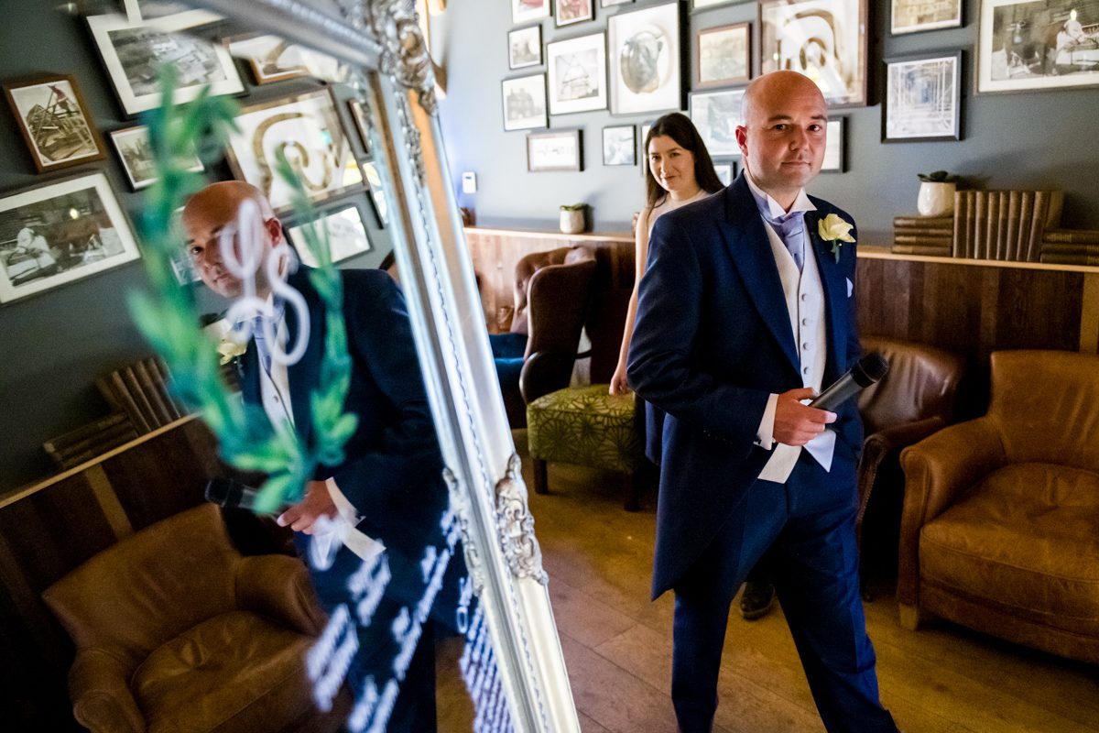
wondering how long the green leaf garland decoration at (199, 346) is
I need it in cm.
42.0 centimetres
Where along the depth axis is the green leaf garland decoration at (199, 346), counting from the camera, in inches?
37.6 inches
